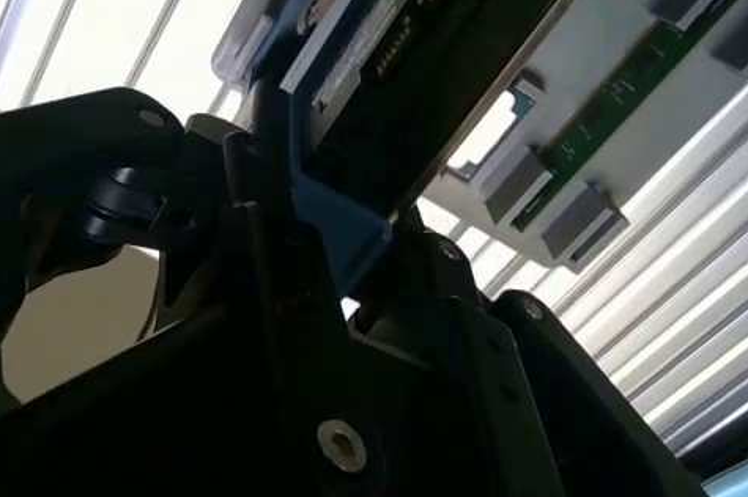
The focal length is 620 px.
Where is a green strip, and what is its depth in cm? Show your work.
Position in the image: (666, 44)
Edge pixels: (609, 75), (640, 103)
Span in pixels = √((640 - 609)² + (103 - 75)²) = 42 px
Physical span ≈ 1.7 cm
Depth = focal length × physical span / span in pixels = 620 × 1.7 / 42 = 25.1 cm
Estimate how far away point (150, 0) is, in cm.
27.6
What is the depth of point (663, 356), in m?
0.354
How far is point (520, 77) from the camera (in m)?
0.274
